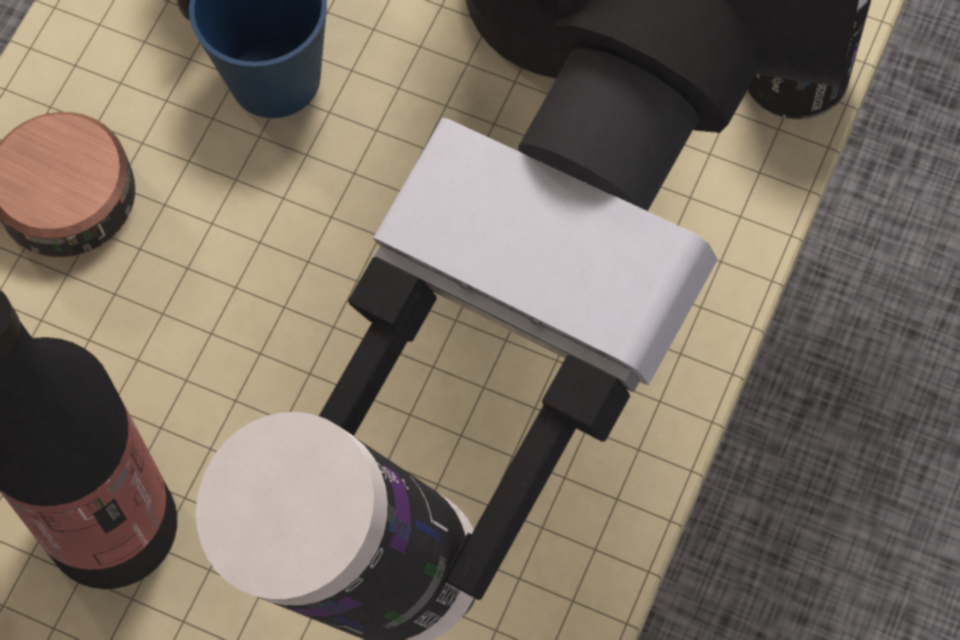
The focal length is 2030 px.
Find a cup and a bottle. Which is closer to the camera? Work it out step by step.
Cup: pixel (264, 41), depth ≈ 128.2 cm
Bottle: pixel (331, 530), depth ≈ 71.0 cm
Comparison: 71.0 < 128.2
Answer: bottle
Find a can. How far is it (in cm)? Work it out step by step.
Location: (64, 184)
Opposite edges: (68, 112), (68, 256)
Size in the image = 256 − 112 = 144 px
Real size ≈ 8.8 cm
Depth = focal length × real size ÷ size in the image = 2030 × 8.8 ÷ 144 = 124.1 cm
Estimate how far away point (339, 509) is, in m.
0.711
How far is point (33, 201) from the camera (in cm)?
120.6
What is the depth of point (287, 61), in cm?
118.7
